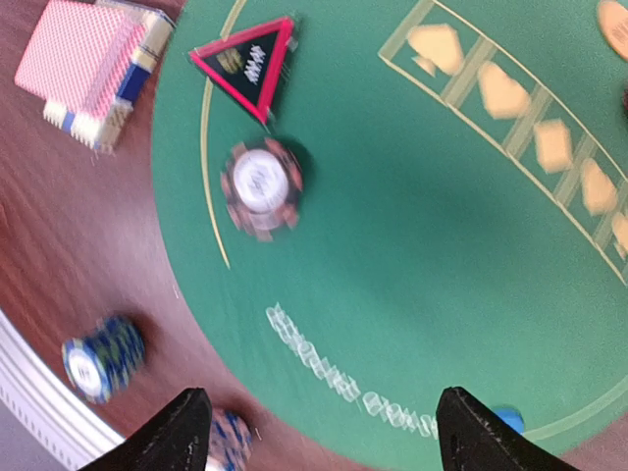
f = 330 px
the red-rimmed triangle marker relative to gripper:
left 4.3 cm, up 10.6 cm and forward 12.0 cm
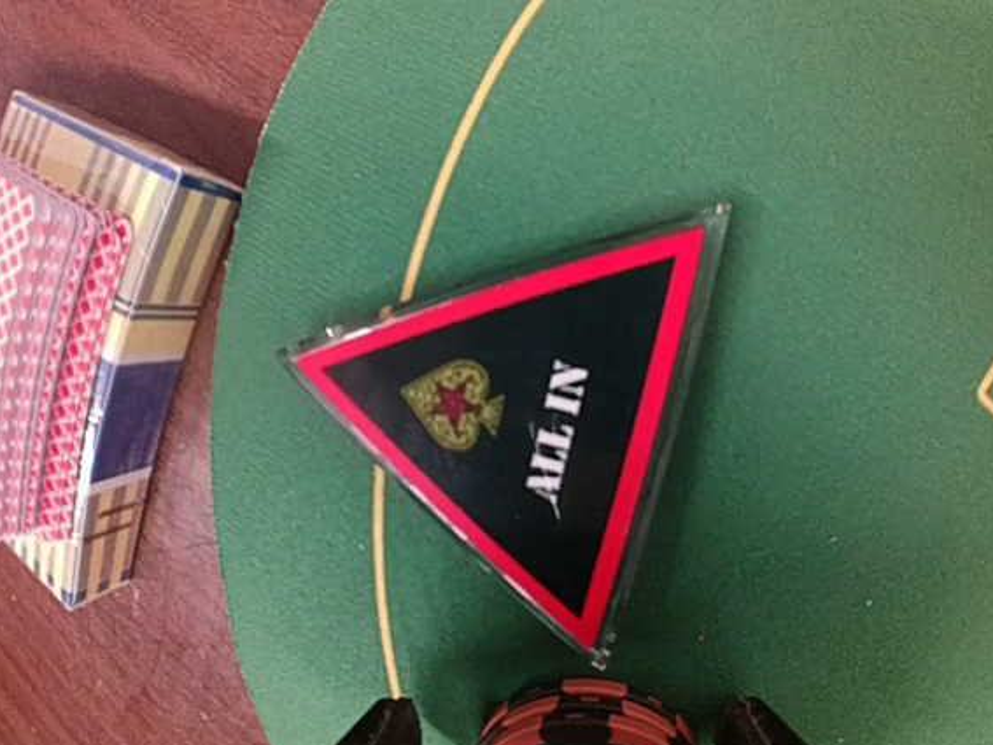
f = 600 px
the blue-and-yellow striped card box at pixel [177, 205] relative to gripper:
left 6.2 cm, up 8.7 cm and forward 2.1 cm
